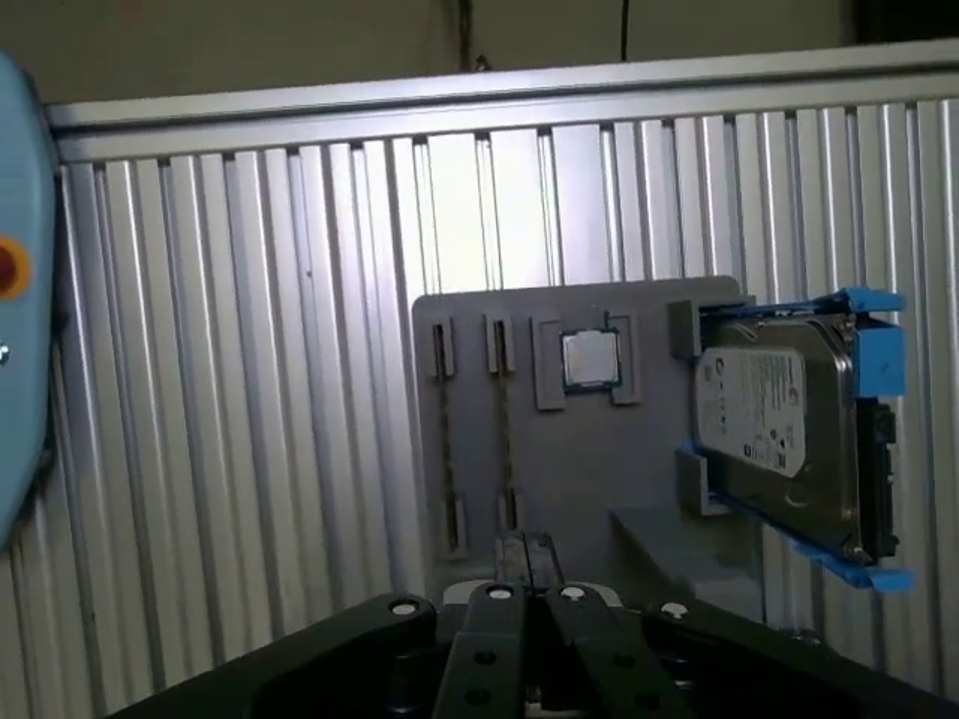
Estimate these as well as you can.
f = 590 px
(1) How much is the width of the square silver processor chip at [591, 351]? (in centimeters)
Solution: Around 3.4 cm, I'd say.
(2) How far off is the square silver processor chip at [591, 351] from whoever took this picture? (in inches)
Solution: Close to 14.1 in.
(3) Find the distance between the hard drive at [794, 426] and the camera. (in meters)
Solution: Maybe 0.262 m.
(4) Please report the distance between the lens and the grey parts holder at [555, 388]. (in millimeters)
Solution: Its depth is about 361 mm.
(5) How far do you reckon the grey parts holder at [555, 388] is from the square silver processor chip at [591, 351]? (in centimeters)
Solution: Around 3.1 cm.
